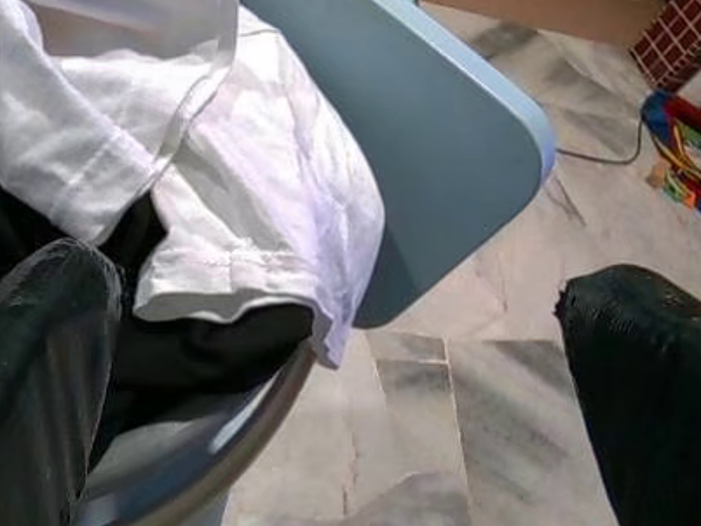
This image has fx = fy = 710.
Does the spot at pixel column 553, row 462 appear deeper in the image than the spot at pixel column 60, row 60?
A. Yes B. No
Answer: A
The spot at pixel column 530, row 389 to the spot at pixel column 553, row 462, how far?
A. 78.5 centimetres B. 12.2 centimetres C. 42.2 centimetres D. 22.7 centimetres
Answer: B
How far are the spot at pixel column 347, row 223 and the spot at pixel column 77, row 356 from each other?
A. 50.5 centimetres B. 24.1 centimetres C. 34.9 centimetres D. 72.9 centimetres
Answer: B
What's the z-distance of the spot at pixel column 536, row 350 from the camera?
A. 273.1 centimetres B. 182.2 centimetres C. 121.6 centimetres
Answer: C
